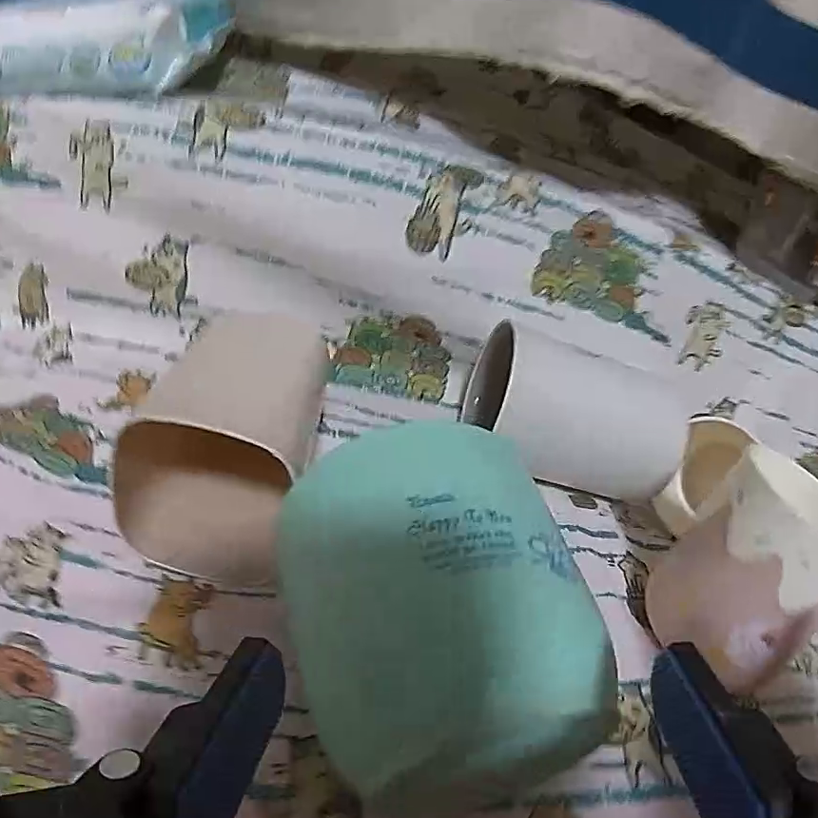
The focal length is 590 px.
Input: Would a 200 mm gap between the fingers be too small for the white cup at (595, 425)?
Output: no
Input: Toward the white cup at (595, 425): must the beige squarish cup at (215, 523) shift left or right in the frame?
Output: right
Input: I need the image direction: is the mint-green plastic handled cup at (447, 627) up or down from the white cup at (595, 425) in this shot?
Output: down
